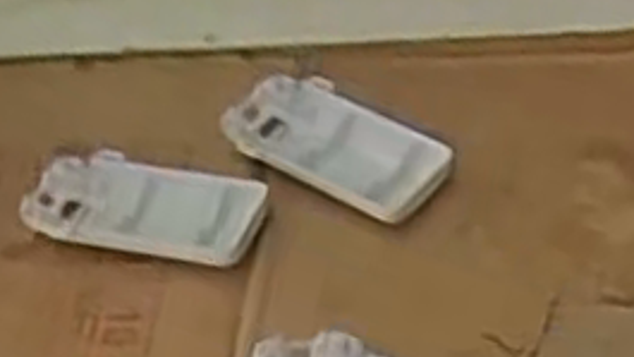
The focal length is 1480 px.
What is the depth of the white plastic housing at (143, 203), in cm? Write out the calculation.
Edges: (28, 192), (258, 235)
Real size ≈ 9.5 cm
Size in pixels = √((258 - 28)² + (235 - 192)²) = 234 px
Distance from the camera = focal length × real size / size in pixels = 1480 × 9.5 / 234 = 60.1 cm
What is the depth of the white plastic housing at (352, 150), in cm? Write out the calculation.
Edges: (242, 96), (436, 193)
Real size ≈ 9.1 cm
Size in pixels = √((436 - 242)² + (193 - 96)²) = 217 px
Distance from the camera = focal length × real size / size in pixels = 1480 × 9.1 / 217 = 62.1 cm
